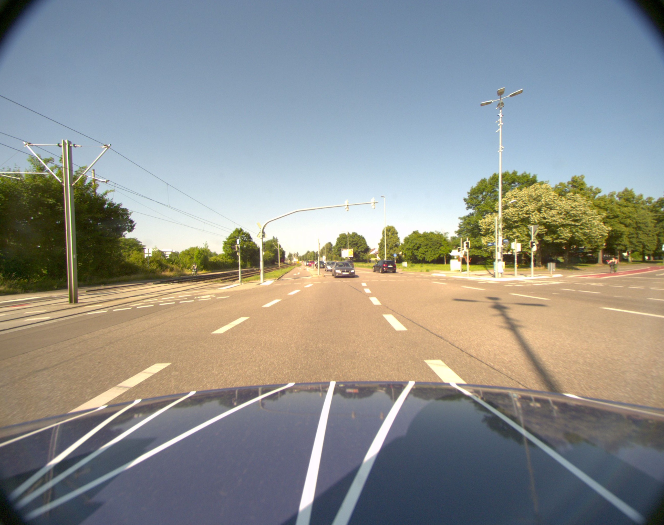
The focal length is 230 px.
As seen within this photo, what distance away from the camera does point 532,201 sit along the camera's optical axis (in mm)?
30648

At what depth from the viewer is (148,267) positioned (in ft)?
98.4

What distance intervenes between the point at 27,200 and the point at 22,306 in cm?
1014

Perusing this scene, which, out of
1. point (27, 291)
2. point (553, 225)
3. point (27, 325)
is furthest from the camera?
point (553, 225)

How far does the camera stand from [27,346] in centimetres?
528

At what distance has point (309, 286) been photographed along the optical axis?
15071 millimetres

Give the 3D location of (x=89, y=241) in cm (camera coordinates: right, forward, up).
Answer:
(-2220, 2121, 213)

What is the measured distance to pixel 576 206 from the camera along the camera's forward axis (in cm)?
2777

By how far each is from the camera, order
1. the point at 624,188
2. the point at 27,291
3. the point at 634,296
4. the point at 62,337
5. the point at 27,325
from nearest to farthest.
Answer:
the point at 62,337 → the point at 27,325 → the point at 634,296 → the point at 27,291 → the point at 624,188

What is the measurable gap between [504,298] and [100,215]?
3152 centimetres

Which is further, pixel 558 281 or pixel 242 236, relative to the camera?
pixel 242 236

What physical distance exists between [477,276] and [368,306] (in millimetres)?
17890

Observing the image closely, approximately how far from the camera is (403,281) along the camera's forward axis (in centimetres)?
1776

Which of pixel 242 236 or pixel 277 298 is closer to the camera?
pixel 277 298

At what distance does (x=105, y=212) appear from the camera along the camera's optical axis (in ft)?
71.7

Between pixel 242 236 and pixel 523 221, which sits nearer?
pixel 523 221

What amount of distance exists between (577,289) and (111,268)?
1489 inches

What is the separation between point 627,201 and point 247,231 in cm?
8402

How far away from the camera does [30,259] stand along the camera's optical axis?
671 inches

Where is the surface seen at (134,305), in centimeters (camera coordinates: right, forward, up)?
(-886, 1037, -182)

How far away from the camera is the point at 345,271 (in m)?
21.0

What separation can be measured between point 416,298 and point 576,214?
3141 centimetres

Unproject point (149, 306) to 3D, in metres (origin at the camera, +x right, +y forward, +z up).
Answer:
(-7.86, 9.96, -1.76)
